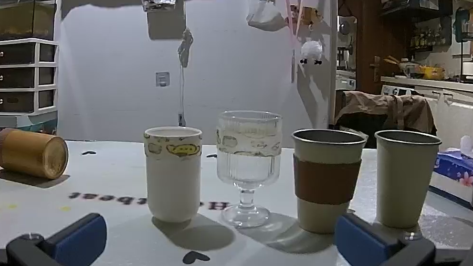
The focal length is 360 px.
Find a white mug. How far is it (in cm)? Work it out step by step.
Pixel: (172, 174)
Endpoints: (172, 126), (172, 224)
Size in the image = 224 − 126 = 98 px
Actual size ≈ 11.1 cm
Distance from the camera = focal length × actual size ÷ size in the image = 360 × 11.1 ÷ 98 = 40.8 cm
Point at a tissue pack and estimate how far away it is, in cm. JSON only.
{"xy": [467, 176], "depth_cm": 40.2}
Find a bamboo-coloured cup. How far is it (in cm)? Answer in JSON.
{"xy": [35, 160], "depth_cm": 48.5}
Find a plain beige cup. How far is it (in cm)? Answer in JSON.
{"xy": [405, 176], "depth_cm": 35.4}
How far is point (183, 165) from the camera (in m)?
0.372
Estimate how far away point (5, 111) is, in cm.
118.4
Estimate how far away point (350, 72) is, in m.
3.330
